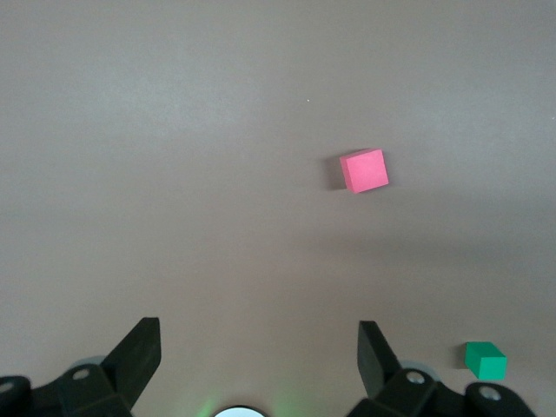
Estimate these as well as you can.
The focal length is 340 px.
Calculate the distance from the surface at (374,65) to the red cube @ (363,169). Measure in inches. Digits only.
7
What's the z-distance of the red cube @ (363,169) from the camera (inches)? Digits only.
22
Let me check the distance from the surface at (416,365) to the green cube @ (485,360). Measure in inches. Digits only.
5
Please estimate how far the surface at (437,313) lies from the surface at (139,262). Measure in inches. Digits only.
23
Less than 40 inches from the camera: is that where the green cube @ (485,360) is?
yes
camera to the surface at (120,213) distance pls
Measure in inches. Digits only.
25
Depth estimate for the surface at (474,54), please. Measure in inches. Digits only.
22
